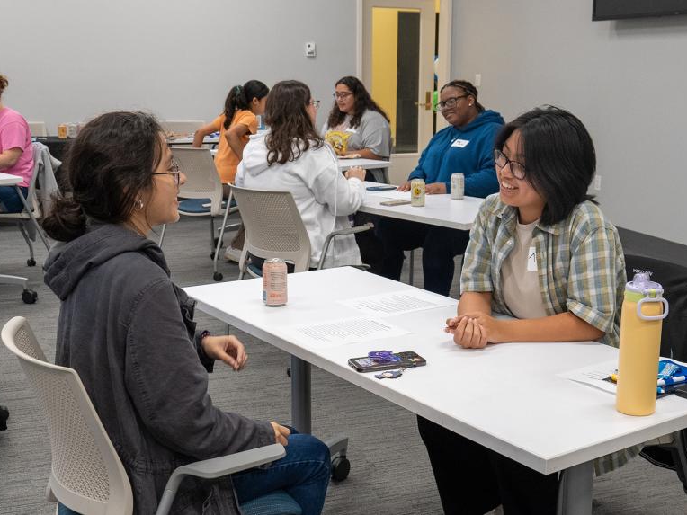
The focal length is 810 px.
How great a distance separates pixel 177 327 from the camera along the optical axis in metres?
1.40

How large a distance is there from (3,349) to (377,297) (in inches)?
98.1

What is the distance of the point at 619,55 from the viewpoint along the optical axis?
638 cm

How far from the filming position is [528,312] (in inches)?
79.7

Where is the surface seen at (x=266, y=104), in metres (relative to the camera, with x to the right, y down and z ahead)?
(-0.35, -0.69, 3.64)

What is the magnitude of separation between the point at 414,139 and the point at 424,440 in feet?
26.0

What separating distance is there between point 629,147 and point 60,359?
569 centimetres

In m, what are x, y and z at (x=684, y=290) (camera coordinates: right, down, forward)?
(0.82, 0.08, 1.96)

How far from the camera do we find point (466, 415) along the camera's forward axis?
4.59 ft

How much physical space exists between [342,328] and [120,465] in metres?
0.68

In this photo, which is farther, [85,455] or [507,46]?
[507,46]

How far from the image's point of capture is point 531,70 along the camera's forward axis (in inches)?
292

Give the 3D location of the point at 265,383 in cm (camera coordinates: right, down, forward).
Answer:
(-34, 54, 349)

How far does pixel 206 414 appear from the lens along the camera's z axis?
142 cm

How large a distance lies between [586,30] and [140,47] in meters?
4.36

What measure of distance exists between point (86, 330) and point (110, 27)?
7.33 metres

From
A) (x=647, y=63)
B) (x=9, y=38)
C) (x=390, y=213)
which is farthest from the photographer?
(x=9, y=38)

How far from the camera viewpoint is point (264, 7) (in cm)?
877

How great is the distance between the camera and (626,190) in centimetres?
644

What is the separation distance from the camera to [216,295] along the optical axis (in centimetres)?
219

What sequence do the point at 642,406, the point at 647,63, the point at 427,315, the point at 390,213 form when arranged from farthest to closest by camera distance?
the point at 647,63, the point at 390,213, the point at 427,315, the point at 642,406

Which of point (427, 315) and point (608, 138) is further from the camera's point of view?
point (608, 138)
